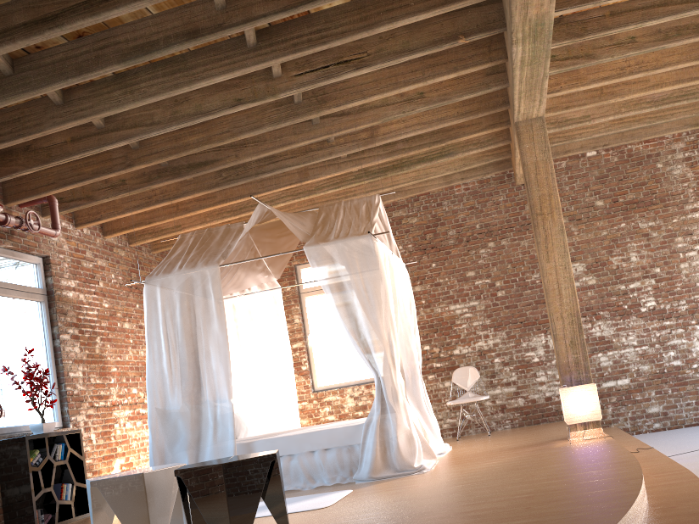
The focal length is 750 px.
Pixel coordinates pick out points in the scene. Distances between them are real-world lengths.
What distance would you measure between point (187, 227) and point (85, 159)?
2353 millimetres

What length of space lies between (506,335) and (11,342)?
229 inches

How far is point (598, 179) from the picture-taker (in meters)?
9.71

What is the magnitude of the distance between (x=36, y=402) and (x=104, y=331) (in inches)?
73.3

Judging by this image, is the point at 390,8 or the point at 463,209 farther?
the point at 463,209

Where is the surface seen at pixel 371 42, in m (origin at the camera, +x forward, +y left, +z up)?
(6.21, -0.18, 1.75)

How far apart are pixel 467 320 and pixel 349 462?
394 centimetres

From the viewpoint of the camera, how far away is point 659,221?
946 centimetres

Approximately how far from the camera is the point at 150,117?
21.5ft

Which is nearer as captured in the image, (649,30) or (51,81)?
(51,81)

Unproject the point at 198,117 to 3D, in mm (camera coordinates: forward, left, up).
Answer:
(6460, 1267, 1199)

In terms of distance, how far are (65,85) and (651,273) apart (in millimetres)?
7155

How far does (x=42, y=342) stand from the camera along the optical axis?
7.70 m

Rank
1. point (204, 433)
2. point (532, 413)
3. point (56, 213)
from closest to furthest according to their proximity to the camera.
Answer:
point (204, 433) → point (56, 213) → point (532, 413)

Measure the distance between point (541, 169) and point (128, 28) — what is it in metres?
3.94

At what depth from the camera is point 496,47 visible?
6575 millimetres

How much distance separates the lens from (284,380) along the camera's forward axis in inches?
335

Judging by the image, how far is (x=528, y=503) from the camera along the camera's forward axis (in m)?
3.88

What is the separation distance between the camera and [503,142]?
8822mm

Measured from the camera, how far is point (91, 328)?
333 inches

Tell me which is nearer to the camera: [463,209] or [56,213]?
[56,213]

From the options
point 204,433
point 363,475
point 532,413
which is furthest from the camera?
point 532,413

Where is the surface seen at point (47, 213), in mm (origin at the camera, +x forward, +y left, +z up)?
(8011, 3135, 495)
